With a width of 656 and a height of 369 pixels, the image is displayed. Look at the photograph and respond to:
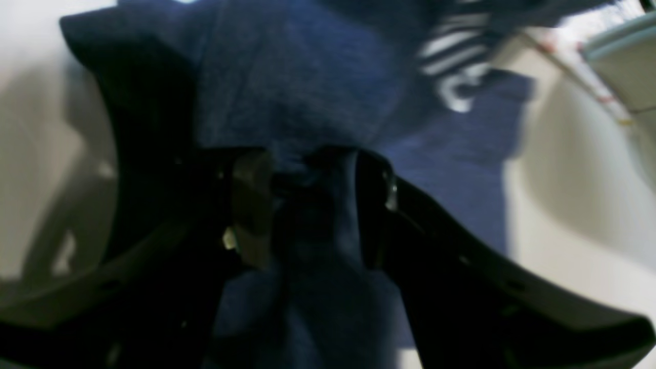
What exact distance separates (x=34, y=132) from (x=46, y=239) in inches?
1.74

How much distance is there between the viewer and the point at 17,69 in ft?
0.375

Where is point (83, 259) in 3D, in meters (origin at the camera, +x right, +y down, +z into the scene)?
(-0.099, 0.030, 0.113)

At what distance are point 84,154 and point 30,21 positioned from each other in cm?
6.3

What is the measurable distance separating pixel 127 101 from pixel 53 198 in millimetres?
51

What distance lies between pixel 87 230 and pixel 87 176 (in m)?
0.023

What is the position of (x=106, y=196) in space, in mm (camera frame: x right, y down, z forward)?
(-91, 5, 115)

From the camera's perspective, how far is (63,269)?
11.1cm

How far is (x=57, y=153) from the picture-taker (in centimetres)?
11.6

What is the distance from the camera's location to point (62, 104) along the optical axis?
0.389ft

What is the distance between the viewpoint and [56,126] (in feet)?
0.384

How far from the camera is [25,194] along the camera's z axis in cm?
11.1

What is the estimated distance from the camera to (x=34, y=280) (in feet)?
0.353

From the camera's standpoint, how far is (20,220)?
109 mm

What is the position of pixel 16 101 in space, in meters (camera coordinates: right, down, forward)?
(-0.128, -0.034, 0.113)

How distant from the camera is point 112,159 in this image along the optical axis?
0.115 metres
